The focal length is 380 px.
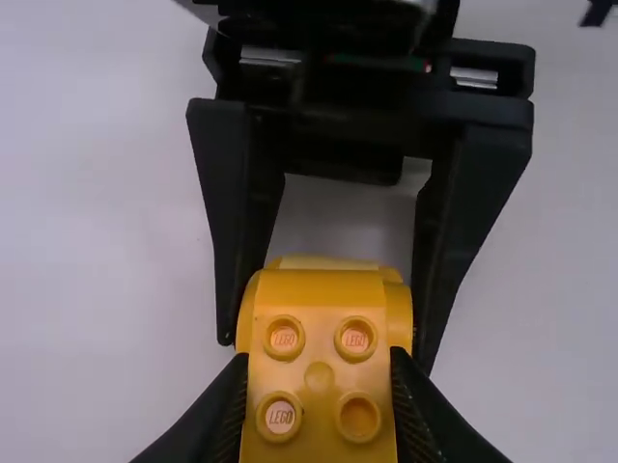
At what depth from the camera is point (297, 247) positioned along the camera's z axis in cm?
16.1

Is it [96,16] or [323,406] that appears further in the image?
[96,16]

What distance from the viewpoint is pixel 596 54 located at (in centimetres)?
20.6

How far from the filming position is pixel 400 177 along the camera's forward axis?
6.36 inches

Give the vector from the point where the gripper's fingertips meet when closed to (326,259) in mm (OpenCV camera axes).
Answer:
(2, -27, 19)

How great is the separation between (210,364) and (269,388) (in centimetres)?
6.7

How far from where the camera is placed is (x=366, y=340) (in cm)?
8.7

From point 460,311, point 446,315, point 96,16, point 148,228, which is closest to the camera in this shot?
point 446,315

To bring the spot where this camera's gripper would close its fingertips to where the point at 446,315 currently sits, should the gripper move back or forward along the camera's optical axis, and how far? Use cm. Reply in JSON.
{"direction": "forward", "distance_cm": 1.8}

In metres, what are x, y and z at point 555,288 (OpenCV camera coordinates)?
(0.094, 0.021, 0.147)

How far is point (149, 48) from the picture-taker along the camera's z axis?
0.229m

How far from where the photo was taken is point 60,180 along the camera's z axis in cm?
18.5

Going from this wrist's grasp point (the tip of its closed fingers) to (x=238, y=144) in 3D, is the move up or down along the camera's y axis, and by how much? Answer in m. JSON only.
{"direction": "up", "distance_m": 0.061}

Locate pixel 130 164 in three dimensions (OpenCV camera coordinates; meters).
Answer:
(-0.093, -0.035, 0.187)

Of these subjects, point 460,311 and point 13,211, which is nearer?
point 460,311

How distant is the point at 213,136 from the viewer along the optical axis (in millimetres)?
111

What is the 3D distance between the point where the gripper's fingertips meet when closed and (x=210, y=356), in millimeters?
63

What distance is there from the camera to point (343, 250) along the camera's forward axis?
0.521 ft

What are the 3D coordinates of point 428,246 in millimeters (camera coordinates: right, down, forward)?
(34, 3, 116)

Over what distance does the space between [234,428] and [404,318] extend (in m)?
0.050

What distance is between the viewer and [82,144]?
0.641ft

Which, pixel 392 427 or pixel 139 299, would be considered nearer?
pixel 392 427

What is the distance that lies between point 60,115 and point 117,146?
0.150ft

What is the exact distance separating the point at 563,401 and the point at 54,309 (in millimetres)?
197

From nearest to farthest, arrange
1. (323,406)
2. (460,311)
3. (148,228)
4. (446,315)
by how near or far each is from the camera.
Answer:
(323,406) → (446,315) → (460,311) → (148,228)

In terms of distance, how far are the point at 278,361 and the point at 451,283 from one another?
0.184ft
